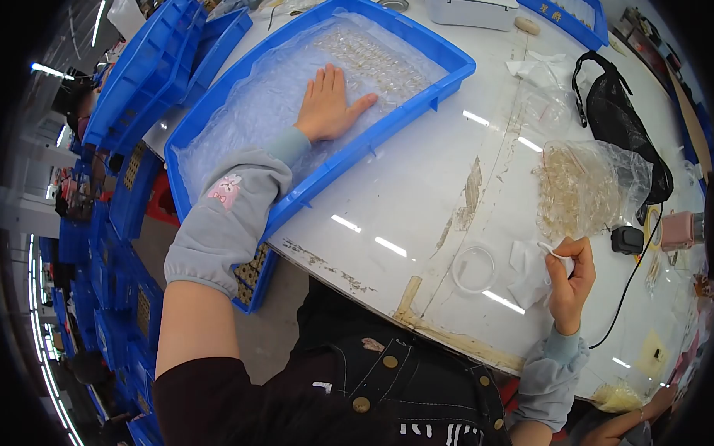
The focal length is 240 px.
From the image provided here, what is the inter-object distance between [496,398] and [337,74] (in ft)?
1.844

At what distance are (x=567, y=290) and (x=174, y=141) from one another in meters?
0.758

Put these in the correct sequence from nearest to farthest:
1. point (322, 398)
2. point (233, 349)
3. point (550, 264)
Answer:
1. point (322, 398)
2. point (233, 349)
3. point (550, 264)

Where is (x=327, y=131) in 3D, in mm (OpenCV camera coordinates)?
(-44, -135, 330)

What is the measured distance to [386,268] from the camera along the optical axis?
0.330 meters

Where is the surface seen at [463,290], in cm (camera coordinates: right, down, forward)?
(15.0, 9.6, 30.2)

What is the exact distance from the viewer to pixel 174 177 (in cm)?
38.5

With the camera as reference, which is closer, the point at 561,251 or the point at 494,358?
the point at 561,251

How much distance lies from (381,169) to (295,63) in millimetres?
299

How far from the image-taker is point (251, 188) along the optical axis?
0.268 meters

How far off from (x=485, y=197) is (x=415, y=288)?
6.63 inches

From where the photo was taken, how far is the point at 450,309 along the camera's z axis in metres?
0.305

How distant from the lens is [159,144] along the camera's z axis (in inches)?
20.96

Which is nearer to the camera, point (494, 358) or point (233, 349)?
point (233, 349)

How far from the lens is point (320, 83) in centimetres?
37.5

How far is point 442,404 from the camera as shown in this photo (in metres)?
0.176

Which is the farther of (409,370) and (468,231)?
(468,231)

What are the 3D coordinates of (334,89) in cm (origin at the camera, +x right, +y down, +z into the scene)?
(-4.0, -23.2, 36.3)

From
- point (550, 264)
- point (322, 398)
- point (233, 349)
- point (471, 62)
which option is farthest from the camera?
point (471, 62)

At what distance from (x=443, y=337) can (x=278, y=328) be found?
1.216 m

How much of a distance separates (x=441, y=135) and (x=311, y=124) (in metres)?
0.198

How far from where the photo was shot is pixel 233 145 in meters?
0.418

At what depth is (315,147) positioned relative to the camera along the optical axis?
1.212 feet
